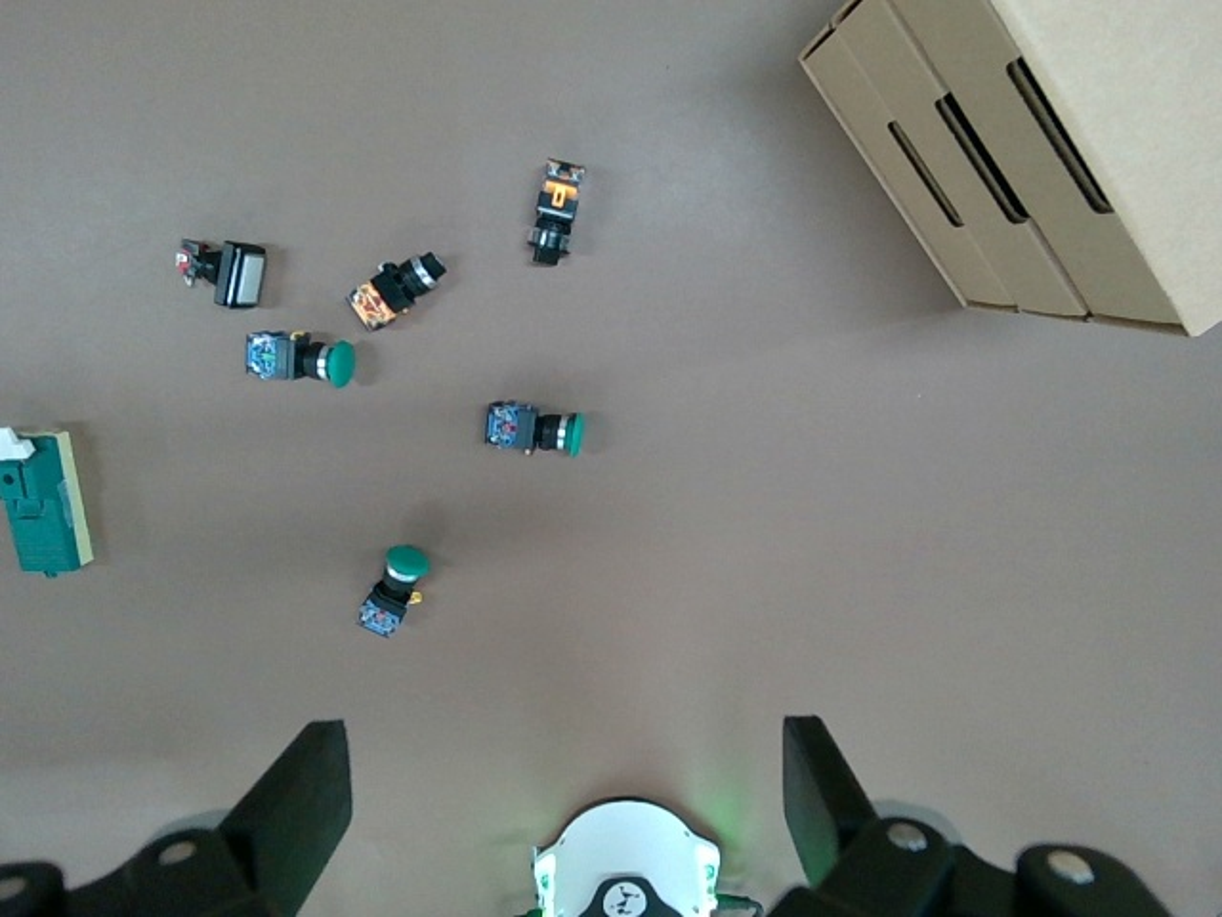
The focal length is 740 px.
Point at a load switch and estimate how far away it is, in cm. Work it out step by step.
Position in the image: (42, 501)
Edge pixels: (30, 433), (56, 576)
Size in the image = √((56 - 30)² + (576 - 433)²) = 145 px
Real size ≈ 12.4 cm
Depth = focal length × real size / size in the image = 740 × 12.4 / 145 = 63.3 cm
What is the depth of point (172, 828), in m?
0.74
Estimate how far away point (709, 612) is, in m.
0.68
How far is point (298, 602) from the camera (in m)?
0.67
